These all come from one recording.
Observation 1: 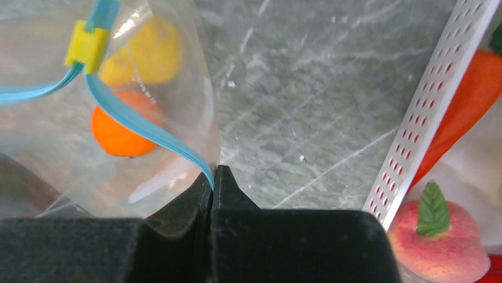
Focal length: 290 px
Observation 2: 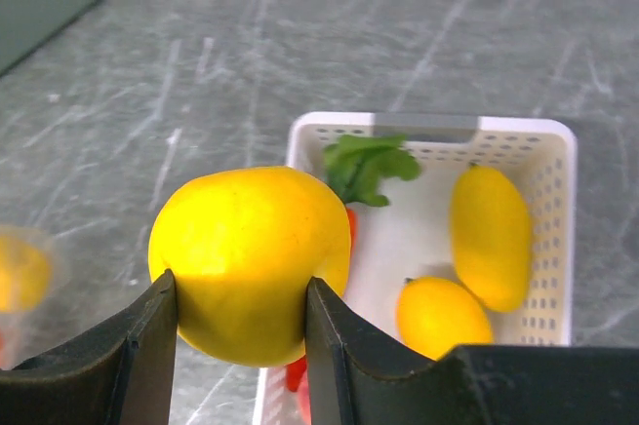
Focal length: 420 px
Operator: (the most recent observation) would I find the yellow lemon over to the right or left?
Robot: right
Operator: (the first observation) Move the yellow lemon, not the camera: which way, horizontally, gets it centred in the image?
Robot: right
